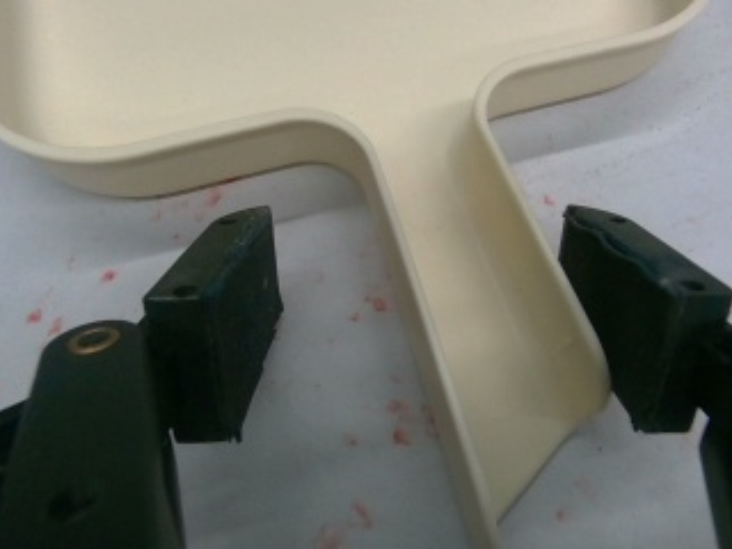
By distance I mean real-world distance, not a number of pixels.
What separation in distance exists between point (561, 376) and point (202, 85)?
110 mm

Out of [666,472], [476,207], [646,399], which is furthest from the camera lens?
[476,207]

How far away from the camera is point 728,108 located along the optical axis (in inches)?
4.80

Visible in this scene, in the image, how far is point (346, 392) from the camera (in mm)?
99

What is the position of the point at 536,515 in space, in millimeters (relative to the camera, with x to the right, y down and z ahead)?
(31, 45, 90)

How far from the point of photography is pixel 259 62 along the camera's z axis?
0.130 metres

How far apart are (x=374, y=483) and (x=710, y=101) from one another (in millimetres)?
125

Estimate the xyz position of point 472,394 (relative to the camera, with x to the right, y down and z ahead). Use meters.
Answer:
(0.021, 0.024, 0.098)

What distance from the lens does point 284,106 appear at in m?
0.125

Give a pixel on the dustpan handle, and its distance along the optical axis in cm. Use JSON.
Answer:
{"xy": [479, 298], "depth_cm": 10.5}

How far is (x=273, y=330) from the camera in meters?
0.102

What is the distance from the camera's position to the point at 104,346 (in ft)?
0.215

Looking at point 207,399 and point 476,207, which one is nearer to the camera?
point 207,399

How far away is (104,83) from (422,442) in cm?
11.7

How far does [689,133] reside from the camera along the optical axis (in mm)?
119

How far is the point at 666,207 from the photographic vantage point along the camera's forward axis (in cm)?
11.2

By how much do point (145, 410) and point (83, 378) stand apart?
0.036 feet

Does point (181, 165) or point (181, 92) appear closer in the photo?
point (181, 165)
